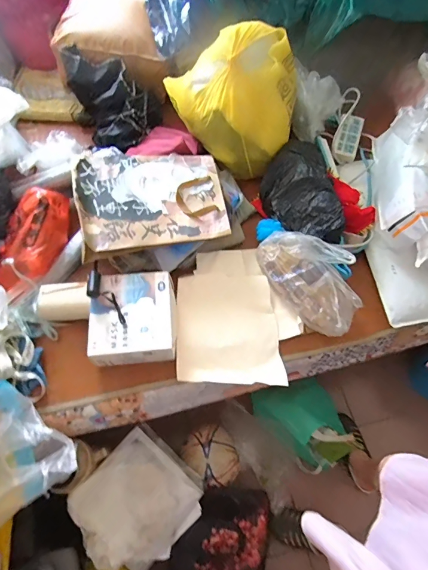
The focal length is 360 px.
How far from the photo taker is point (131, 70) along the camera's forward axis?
1.279m

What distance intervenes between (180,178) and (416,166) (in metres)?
0.622

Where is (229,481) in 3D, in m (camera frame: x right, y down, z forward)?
(0.050, 0.620, 1.126)

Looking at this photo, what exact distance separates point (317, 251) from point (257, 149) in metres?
0.386

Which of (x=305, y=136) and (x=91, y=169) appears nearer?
(x=91, y=169)

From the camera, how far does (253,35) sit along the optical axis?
3.388 ft

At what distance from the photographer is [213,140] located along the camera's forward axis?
1.127 metres

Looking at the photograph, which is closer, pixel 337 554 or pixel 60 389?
pixel 337 554

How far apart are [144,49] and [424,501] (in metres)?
1.481

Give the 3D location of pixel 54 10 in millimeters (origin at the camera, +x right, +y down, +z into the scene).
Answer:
(-626, -1079, 1401)

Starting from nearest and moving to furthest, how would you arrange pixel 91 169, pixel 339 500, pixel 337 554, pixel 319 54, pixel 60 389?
pixel 337 554
pixel 60 389
pixel 91 169
pixel 339 500
pixel 319 54

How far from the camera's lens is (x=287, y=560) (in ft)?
3.707

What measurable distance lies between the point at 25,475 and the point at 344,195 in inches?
41.62

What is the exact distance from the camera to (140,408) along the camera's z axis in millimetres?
927

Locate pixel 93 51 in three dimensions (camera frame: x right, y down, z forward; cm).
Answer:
(-41.6, -80.9, 123.3)

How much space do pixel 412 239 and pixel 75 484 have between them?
112.4 cm

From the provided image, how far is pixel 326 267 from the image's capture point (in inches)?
36.80

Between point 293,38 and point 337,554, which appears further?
point 293,38

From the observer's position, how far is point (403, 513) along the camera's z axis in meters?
0.675

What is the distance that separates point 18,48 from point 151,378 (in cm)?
148.9

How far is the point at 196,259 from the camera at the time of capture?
39.98 inches

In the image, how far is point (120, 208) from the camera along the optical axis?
37.37 inches

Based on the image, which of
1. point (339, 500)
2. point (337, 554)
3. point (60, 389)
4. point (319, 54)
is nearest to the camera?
point (337, 554)
